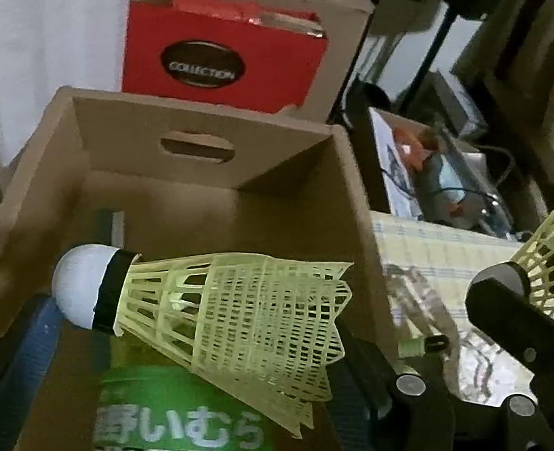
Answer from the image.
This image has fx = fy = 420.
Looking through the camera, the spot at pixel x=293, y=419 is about 10.4 centimetres away.
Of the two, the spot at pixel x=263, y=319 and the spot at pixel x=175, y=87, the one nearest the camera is the spot at pixel x=263, y=319.
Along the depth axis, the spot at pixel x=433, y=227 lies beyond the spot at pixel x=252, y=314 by 34.8 centimetres.
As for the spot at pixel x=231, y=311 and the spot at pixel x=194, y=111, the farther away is the spot at pixel x=194, y=111.
